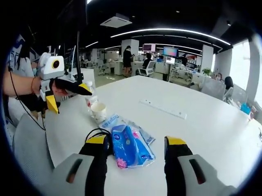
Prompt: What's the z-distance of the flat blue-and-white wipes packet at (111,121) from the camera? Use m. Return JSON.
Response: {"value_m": 0.357}

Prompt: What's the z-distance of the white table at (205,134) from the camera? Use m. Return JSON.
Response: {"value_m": 0.284}

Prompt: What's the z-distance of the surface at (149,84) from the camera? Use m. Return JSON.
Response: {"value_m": 0.868}

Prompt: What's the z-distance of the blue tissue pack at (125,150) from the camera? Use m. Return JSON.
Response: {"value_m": 0.221}

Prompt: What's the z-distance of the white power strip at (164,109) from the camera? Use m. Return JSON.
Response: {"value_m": 0.476}

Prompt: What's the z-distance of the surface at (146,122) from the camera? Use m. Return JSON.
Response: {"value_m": 0.385}

